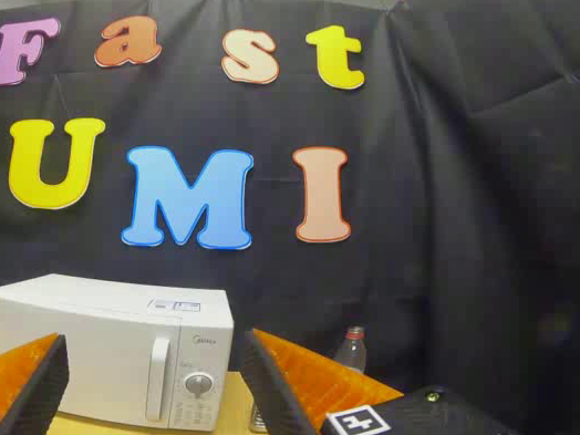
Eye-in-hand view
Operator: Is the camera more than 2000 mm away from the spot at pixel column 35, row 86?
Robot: Nope
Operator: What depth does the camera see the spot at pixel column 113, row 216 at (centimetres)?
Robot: Maybe 85.1 cm.
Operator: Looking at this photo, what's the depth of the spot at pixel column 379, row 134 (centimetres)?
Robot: Estimated at 103.1 cm.
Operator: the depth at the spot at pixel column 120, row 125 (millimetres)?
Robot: The depth is 886 mm.
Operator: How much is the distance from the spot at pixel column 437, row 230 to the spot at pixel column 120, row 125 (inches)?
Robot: ~37.2 in
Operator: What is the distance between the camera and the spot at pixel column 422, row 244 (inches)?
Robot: I'd say 39.3 in.
